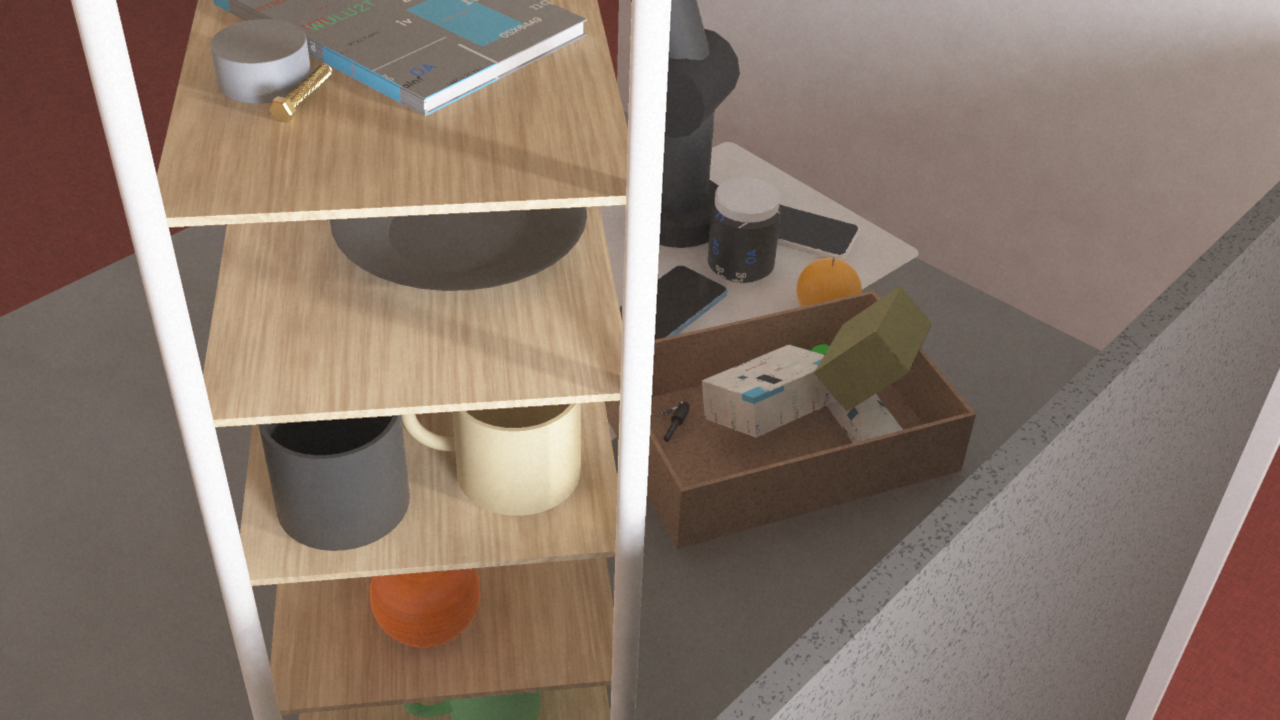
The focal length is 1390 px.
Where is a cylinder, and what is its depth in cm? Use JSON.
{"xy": [260, 60], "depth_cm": 75.7}
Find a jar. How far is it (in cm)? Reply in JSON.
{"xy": [744, 230], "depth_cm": 151.4}
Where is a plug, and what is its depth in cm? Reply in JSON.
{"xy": [677, 419], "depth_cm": 136.8}
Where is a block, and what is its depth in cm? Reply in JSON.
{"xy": [873, 349], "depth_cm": 126.4}
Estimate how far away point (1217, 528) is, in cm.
174.2
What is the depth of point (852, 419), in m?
1.345
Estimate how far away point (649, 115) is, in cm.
67.3
